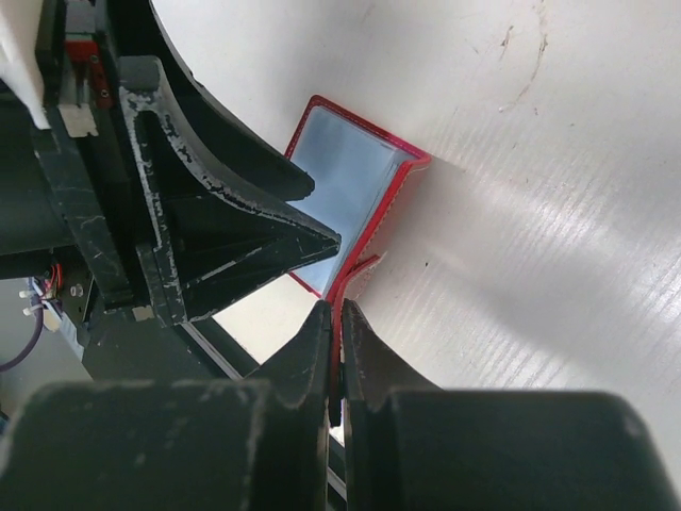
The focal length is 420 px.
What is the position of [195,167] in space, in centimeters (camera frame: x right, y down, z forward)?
(-4.3, -2.7, 12.1)

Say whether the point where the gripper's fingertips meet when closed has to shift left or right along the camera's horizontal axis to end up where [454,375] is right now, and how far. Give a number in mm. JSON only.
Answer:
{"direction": "right", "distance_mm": 58}

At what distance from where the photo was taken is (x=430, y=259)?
0.689 feet

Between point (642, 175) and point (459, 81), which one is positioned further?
point (459, 81)

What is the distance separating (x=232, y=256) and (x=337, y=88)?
12.5 centimetres

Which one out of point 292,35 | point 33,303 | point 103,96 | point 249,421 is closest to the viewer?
point 249,421

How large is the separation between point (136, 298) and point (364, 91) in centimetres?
15.6

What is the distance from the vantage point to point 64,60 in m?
0.108

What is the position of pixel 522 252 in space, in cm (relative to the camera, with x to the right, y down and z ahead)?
(8.1, -0.4, 18.6)

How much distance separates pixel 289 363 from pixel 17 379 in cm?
63.5

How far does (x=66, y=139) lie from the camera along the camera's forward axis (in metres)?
0.107

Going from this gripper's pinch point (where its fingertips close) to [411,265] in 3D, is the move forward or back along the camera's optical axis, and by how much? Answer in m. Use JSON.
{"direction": "forward", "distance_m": 0.067}

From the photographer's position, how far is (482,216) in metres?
0.194

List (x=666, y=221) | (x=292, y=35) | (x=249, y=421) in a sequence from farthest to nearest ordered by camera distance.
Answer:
(x=292, y=35), (x=666, y=221), (x=249, y=421)

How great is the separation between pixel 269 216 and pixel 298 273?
0.313 feet

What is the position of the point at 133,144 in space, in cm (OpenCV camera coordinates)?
(-5.4, -3.0, 10.7)

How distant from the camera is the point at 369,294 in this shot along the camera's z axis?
23.2 centimetres

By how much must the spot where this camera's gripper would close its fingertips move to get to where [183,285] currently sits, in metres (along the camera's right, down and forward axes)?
(-0.058, -0.008, 0.006)

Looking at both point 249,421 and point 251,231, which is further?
point 251,231

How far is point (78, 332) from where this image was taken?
0.422m

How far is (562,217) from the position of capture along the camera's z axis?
17.6 cm

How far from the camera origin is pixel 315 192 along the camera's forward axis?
0.239 metres

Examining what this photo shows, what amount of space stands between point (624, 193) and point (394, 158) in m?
0.102

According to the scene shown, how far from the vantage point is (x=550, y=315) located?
18.1cm

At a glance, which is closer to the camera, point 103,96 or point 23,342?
point 103,96

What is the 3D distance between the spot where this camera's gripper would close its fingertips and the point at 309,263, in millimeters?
51

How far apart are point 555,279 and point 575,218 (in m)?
0.027
